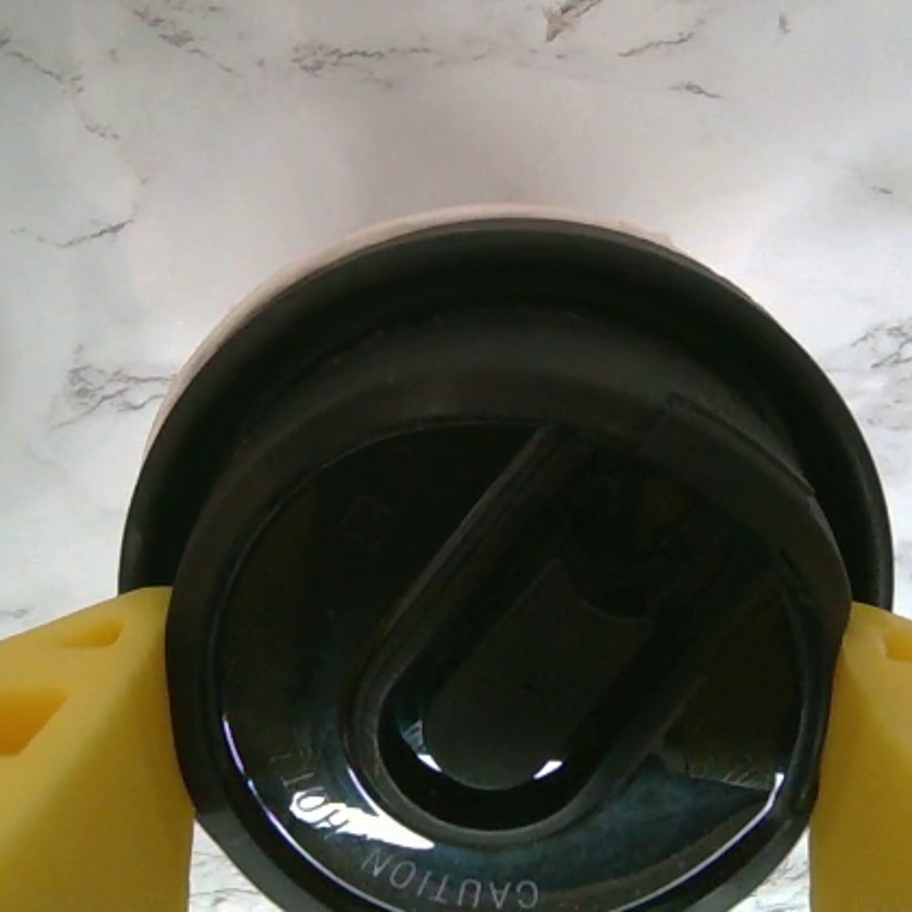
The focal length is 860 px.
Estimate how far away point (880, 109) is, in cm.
19.8
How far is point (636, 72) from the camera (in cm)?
19.4
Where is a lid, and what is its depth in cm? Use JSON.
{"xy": [508, 564], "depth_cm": 7.9}
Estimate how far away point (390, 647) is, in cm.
8.0
